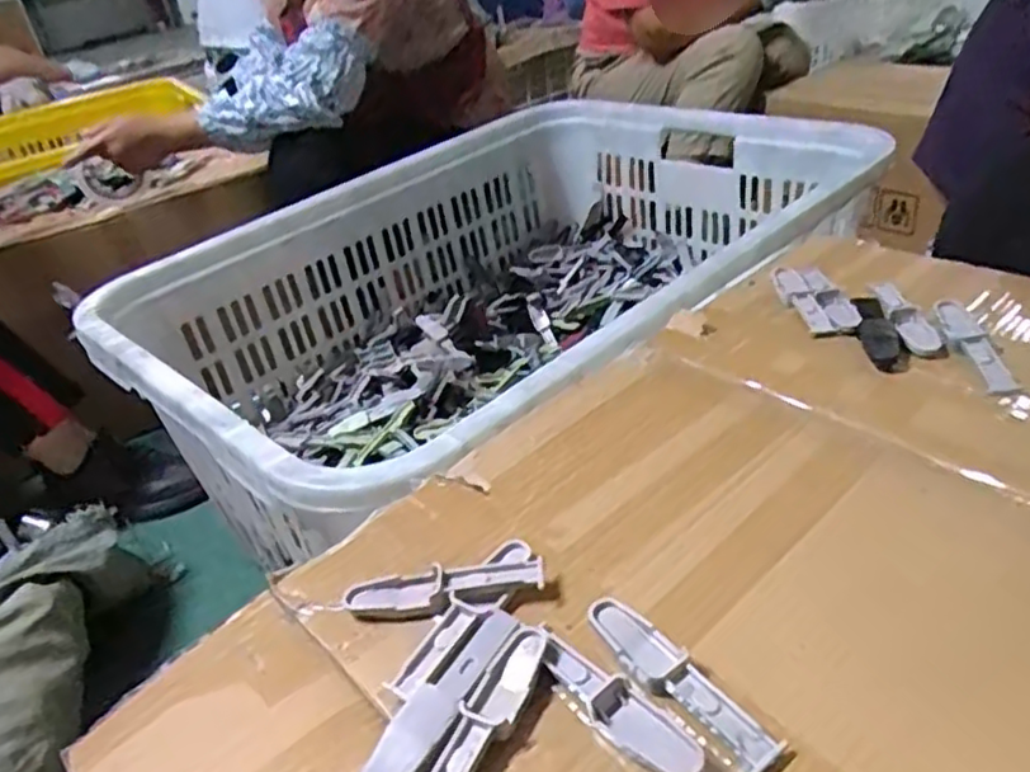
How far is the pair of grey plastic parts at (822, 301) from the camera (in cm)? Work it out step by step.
Endpoints: (786, 267), (846, 333)
Actual size ≈ 6.8 cm
Size in the image = √((846 - 786)² + (333 - 267)²) = 89 px
Focal length ≈ 800 px
Distance from the camera = focal length × actual size / size in the image = 800 × 6.8 / 89 = 61.1 cm
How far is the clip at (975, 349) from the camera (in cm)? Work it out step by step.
Endpoints: (939, 301), (1012, 392)
Actual size ≈ 7.6 cm
Size in the image = √((1012 - 939)² + (392 - 301)²) = 117 px
Distance from the camera = focal length × actual size / size in the image = 800 × 7.6 / 117 = 52.0 cm
